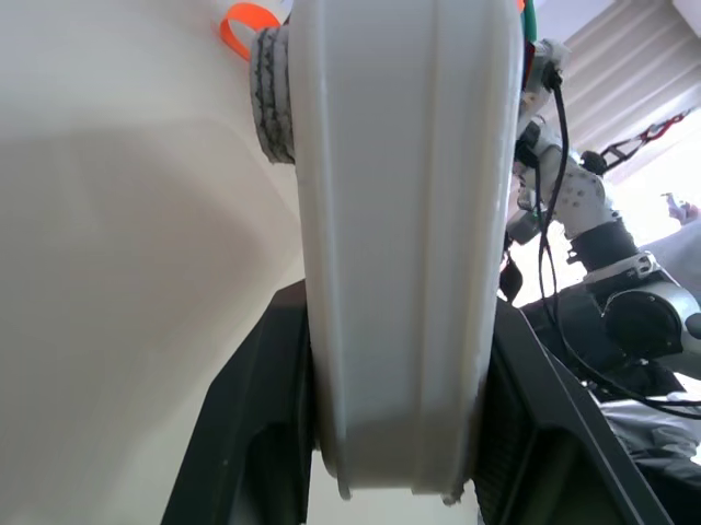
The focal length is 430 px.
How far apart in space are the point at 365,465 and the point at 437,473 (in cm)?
1.2

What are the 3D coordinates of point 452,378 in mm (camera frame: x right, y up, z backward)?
(15, -16, -62)

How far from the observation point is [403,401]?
0.064m

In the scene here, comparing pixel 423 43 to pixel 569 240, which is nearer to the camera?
pixel 423 43

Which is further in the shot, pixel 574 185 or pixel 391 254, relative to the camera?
pixel 574 185

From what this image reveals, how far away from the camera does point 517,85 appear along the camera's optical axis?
58mm

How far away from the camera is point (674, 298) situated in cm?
37.1

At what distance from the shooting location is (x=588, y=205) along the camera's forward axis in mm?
405

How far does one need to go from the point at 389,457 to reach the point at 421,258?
33 mm

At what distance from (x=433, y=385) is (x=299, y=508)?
0.026 m

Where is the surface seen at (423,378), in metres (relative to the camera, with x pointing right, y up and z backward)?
(0.010, -0.016, -0.062)

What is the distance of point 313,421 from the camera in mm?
68

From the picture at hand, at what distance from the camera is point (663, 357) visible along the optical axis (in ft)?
1.243

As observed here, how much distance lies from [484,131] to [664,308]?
1.321ft

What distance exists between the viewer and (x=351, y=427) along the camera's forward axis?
0.217ft

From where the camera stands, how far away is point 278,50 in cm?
6.8

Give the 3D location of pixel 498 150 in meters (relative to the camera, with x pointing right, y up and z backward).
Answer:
(0.020, 0.015, -0.058)

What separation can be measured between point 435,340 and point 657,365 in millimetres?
436

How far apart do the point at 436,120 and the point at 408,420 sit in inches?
1.71

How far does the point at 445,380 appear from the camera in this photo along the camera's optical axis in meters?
0.062
